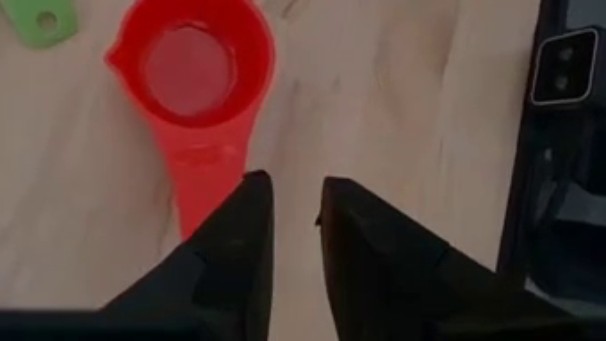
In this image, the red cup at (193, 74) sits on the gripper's left.
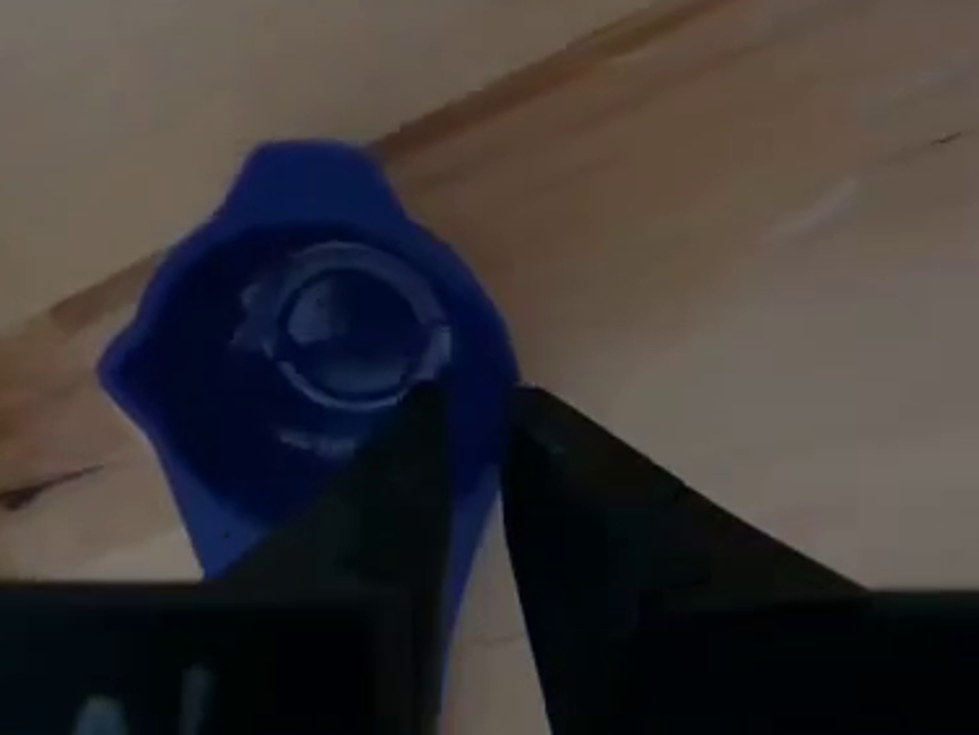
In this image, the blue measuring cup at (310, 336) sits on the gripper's left.
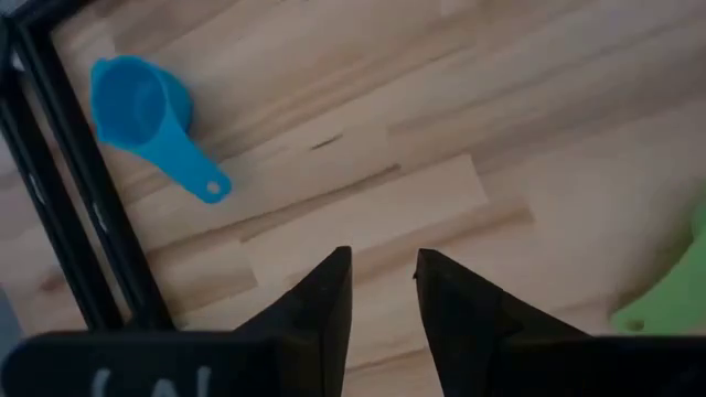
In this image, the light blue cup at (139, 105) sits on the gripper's left.
